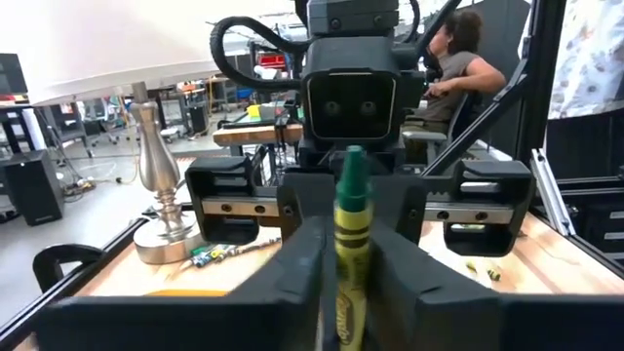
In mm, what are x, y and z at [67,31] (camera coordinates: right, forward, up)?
(-275, 348, 163)

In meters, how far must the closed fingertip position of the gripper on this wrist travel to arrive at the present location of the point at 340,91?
0.08

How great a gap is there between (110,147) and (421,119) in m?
5.22

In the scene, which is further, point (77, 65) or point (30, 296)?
point (30, 296)

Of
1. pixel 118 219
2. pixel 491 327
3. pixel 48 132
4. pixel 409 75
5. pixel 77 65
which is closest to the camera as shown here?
pixel 491 327

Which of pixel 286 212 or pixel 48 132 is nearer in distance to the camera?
pixel 286 212

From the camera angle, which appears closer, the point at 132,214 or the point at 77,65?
the point at 77,65

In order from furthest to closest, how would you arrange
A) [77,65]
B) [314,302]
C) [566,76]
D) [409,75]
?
[566,76], [77,65], [409,75], [314,302]

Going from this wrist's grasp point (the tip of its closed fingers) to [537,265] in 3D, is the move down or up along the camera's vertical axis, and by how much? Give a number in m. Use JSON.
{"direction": "down", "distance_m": 0.100}

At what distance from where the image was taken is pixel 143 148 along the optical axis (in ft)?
1.61

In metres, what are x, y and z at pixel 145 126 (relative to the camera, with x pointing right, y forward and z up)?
(-0.258, 0.482, 0.080)

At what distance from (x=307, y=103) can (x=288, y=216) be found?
0.203 feet

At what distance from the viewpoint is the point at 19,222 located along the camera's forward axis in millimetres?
2911

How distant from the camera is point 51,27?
0.35 metres

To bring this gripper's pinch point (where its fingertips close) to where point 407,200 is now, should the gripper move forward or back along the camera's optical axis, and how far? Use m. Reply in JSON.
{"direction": "forward", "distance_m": 0.044}

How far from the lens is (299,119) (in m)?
1.73

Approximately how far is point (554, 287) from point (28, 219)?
3.78m

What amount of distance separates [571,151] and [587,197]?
6.878 feet

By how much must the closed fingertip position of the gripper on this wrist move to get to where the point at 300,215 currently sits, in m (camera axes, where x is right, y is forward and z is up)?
(-0.017, 0.052, 0.000)

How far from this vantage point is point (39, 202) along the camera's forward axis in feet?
9.27

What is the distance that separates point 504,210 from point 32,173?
3672mm

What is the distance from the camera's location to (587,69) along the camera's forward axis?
191.1cm

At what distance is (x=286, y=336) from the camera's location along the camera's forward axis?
0.04 meters

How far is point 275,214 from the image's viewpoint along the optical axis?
18.8 centimetres

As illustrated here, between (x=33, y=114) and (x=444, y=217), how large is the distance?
4609mm

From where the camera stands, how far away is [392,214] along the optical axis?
0.15 m

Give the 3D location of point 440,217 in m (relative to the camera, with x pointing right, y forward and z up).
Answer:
(0.071, 0.178, -0.022)
